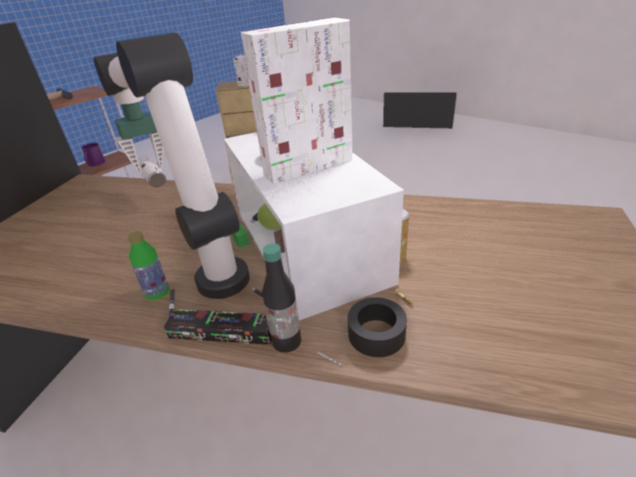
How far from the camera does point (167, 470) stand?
4.082 feet

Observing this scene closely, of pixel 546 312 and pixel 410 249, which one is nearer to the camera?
pixel 546 312

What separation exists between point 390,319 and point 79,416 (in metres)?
1.236

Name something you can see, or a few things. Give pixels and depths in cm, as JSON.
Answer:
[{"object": "box", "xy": [219, 327], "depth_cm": 81.3}, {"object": "bottle", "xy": [280, 303], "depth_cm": 72.0}, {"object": "can", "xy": [152, 172], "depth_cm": 119.3}]

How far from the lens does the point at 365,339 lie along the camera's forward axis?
751mm

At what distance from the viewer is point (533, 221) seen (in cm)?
110.6

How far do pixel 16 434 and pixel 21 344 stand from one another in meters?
0.297

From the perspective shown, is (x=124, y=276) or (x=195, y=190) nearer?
(x=195, y=190)

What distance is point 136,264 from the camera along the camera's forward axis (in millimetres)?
890

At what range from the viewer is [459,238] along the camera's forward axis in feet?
3.500

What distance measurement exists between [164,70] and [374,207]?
0.457m

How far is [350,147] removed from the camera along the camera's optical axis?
2.982ft

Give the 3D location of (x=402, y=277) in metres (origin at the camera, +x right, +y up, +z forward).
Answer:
(0.199, -0.092, 0.953)

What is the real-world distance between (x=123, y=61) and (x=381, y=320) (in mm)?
698

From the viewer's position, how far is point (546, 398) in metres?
0.678

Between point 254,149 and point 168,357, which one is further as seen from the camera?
point 168,357

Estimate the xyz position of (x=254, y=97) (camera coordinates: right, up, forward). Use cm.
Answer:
(-12.3, 27.2, 78.2)

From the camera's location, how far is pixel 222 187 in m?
1.408
